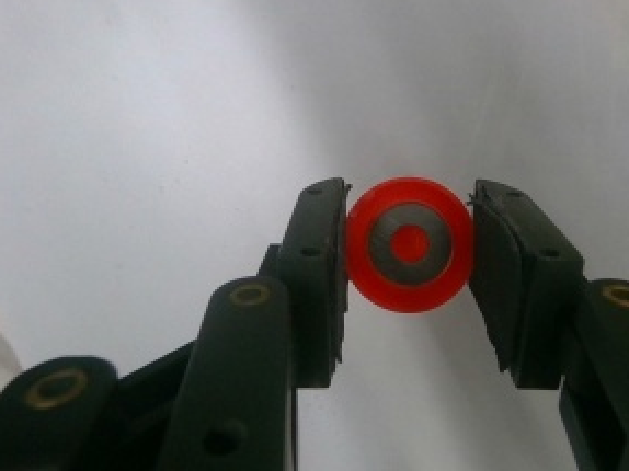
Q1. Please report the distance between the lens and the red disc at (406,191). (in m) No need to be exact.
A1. ~0.08 m.

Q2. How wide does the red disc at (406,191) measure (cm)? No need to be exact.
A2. ~2 cm.

